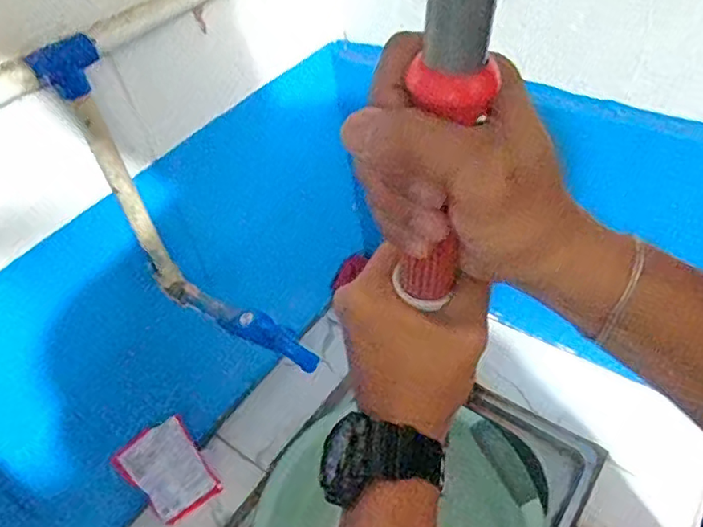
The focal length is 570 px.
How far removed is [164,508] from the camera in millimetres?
742

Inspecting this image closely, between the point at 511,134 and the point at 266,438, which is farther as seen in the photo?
the point at 266,438

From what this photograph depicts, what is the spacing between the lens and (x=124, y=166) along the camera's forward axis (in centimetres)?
55.8

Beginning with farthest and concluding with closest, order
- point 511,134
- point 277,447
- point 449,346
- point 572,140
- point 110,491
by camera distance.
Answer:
point 277,447, point 110,491, point 572,140, point 449,346, point 511,134

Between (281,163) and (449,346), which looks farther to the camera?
(281,163)

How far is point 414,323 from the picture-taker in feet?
1.005

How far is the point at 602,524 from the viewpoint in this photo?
685 mm

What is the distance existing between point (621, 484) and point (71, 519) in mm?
666

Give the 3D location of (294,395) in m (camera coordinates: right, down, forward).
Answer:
(-0.084, 0.195, 0.848)

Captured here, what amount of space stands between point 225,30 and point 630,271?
51.0cm

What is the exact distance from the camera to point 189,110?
62.1 centimetres

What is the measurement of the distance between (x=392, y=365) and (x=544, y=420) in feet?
1.870

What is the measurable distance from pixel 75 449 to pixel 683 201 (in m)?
0.725

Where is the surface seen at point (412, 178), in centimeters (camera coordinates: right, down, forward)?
(2.5, -3.5, 23.3)

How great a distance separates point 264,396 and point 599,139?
579mm

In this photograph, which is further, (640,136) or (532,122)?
(640,136)

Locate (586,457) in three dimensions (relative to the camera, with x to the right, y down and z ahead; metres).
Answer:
(0.311, 0.257, 0.749)

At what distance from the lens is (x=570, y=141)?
627 mm

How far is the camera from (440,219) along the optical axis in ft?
0.799

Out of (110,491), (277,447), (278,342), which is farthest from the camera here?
(277,447)

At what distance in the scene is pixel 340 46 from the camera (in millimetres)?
754

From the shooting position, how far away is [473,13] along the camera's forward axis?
0.644ft

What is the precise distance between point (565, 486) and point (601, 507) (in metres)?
0.047
